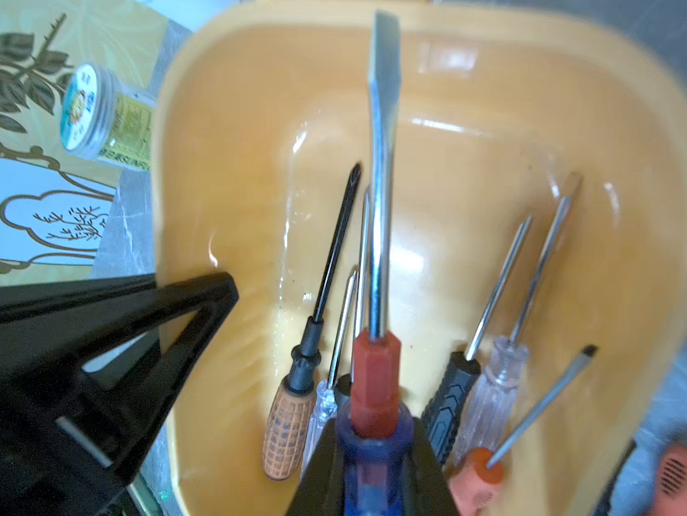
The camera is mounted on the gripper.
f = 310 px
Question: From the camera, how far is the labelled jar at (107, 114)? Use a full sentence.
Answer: By my estimate, the labelled jar at (107, 114) is 28.5 centimetres from the camera.

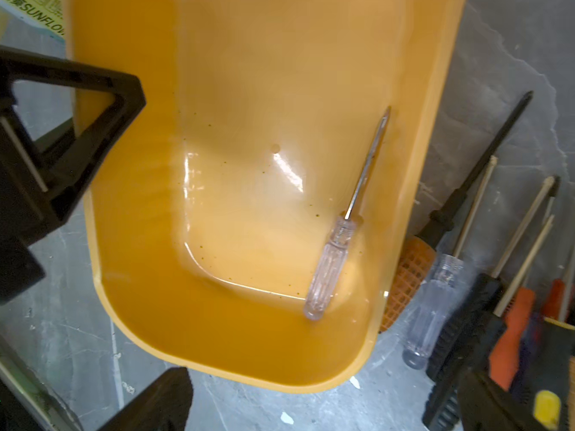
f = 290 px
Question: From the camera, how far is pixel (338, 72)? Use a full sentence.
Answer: By my estimate, pixel (338, 72) is 18.5 centimetres from the camera.

